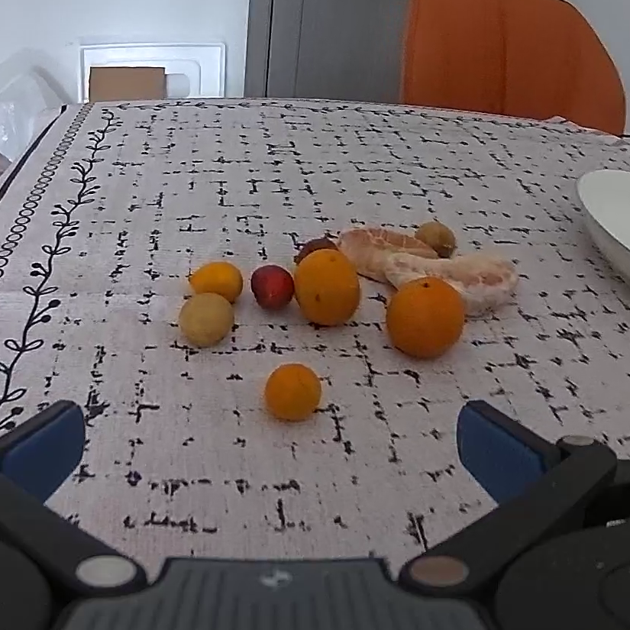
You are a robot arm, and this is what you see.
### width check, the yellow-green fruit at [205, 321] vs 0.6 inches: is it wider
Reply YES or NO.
YES

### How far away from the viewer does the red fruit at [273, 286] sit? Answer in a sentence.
Looking through the camera, the red fruit at [273, 286] is about 11.7 inches away.

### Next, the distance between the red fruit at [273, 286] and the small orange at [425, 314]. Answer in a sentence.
The vector from the red fruit at [273, 286] to the small orange at [425, 314] has a length of 3.2 inches.

